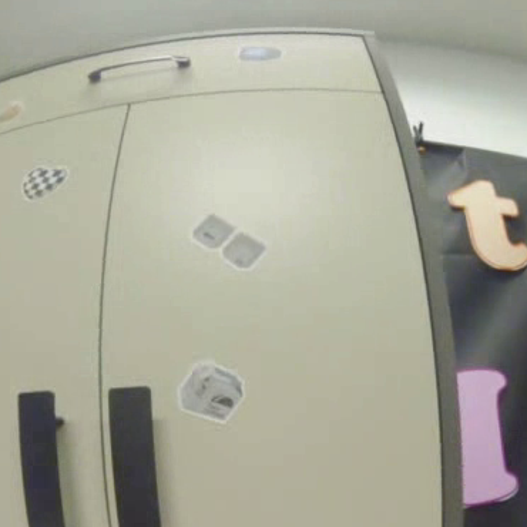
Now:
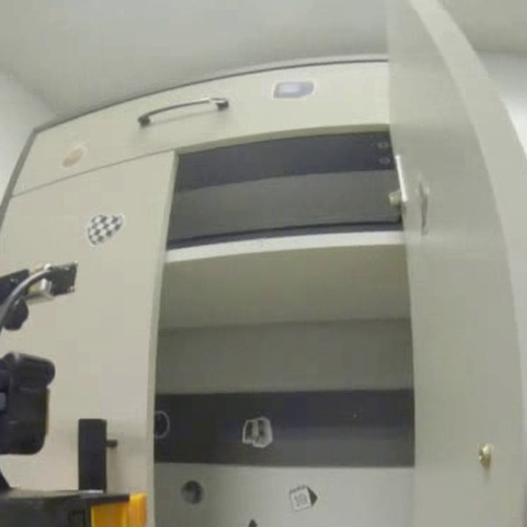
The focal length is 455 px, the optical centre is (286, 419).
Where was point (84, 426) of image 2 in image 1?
[27, 401]
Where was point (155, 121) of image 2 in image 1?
[108, 77]
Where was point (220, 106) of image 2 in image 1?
[180, 64]
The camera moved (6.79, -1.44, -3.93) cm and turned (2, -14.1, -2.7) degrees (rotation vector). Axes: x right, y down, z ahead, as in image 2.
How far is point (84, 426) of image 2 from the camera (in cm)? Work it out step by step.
In image 1: (27, 401)
Lens distortion: too large to triangulate
Depth ≈ 36.2 cm
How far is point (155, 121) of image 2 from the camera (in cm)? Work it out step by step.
In image 1: (108, 77)
Lens distortion: too large to triangulate
Depth ≈ 42.1 cm
